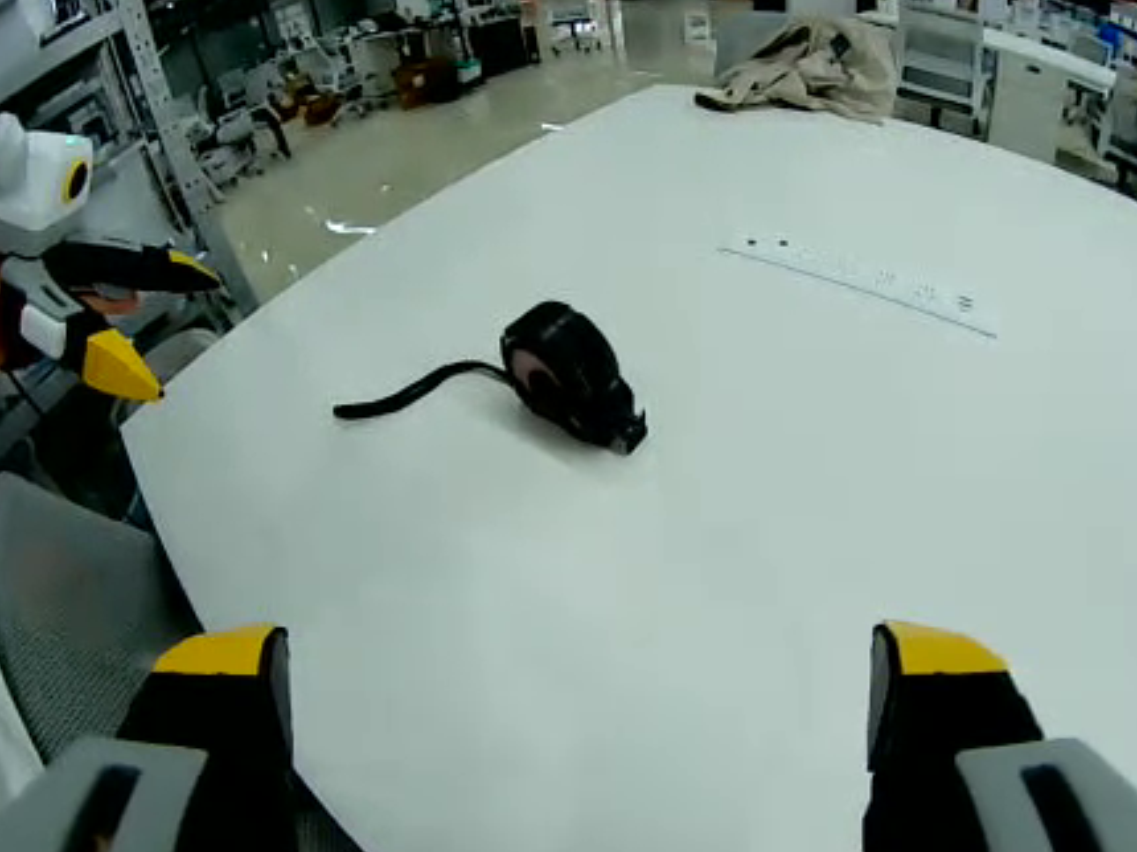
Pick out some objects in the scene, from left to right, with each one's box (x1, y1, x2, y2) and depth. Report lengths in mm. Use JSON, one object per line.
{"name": "beige cloth", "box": [695, 19, 899, 122], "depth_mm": 926}
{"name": "clear plastic ruler", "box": [719, 233, 997, 339], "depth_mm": 446}
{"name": "white office chair", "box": [899, 3, 986, 135], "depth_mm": 2103}

